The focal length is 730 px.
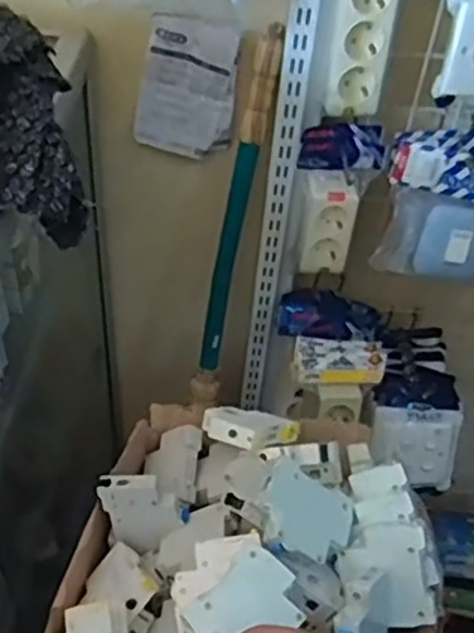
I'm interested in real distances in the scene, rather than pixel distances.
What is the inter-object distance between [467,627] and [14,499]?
863mm

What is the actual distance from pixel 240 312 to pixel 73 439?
372mm

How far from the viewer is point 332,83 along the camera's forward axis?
2.852ft

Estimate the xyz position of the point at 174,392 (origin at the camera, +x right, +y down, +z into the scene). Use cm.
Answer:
(-11.2, 13.8, 127.7)

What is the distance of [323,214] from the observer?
930 mm

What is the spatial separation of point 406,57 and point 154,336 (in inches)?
22.18

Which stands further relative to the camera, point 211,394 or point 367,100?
point 211,394

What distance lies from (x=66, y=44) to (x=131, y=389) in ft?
1.914

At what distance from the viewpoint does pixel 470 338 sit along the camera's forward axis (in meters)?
1.187

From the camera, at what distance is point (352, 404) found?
945 mm

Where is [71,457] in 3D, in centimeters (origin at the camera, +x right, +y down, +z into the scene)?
(-29.0, 24.6, 122.7)

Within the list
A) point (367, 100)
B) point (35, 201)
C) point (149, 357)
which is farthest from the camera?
point (149, 357)

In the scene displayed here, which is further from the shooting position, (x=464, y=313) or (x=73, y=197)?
(x=464, y=313)

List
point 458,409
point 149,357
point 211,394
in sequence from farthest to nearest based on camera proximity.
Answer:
point 149,357
point 211,394
point 458,409

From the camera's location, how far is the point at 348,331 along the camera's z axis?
3.275 feet

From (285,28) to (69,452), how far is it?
73.3 centimetres

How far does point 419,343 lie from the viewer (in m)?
1.113

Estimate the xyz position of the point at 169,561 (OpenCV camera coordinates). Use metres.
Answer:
(-0.054, 0.198, 0.561)

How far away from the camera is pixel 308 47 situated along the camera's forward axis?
2.817 feet

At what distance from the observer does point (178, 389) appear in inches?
50.01

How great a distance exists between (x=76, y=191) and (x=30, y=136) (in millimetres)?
62

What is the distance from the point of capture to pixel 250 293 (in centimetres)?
109.4
